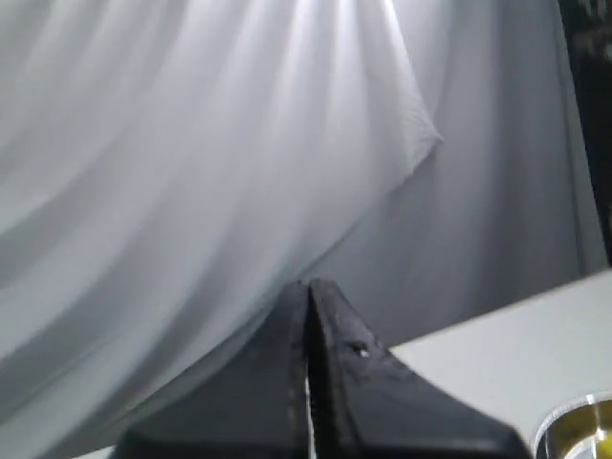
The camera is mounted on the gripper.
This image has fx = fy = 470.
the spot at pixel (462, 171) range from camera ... 1.428 meters
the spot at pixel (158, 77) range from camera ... 1.107 meters
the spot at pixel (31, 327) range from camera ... 1.165 meters
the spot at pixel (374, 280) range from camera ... 1.398 meters
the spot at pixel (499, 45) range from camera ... 1.393 meters
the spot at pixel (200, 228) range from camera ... 1.241 meters
